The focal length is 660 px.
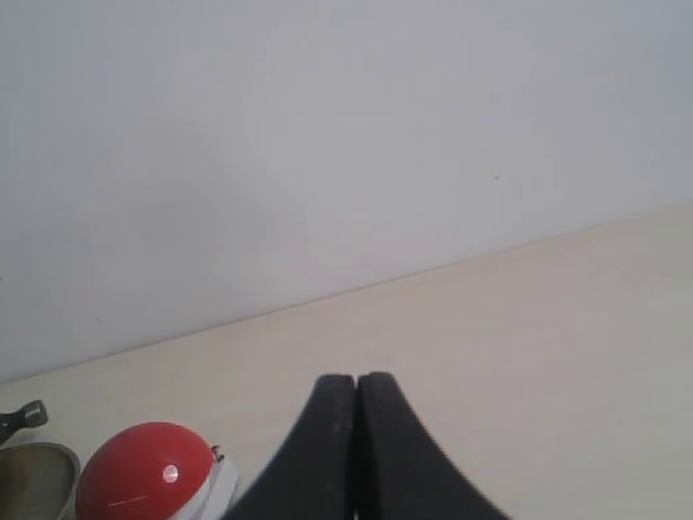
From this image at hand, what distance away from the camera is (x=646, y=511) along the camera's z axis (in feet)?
1.191

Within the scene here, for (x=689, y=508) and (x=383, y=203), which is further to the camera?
(x=383, y=203)

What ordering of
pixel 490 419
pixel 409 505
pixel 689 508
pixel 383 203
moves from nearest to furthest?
1. pixel 409 505
2. pixel 689 508
3. pixel 490 419
4. pixel 383 203

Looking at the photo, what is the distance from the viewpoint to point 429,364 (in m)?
0.555

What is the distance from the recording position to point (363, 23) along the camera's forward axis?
23.73 inches

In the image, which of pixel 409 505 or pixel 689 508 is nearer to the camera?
pixel 409 505

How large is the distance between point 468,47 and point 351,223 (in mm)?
211

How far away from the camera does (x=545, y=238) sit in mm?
700

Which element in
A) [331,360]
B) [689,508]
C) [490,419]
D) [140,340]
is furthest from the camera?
[140,340]

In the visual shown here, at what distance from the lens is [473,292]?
0.646m

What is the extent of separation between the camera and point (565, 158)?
0.659 m

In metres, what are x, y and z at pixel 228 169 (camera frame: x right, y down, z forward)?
(-0.120, -0.093, 0.670)

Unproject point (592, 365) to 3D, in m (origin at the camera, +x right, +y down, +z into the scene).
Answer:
(0.181, 0.077, 0.489)

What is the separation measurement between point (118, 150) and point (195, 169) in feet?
0.255

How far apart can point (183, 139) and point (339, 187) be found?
16.4 centimetres

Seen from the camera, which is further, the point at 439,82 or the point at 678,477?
the point at 439,82

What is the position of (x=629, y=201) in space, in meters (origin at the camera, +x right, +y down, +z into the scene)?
(0.291, -0.061, 0.679)

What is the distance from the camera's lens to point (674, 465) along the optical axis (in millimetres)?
385

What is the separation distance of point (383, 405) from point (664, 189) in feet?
2.165

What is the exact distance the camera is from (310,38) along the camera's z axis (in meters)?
0.609

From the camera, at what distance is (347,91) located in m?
0.632

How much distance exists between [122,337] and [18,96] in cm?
28.1

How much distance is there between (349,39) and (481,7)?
124 millimetres
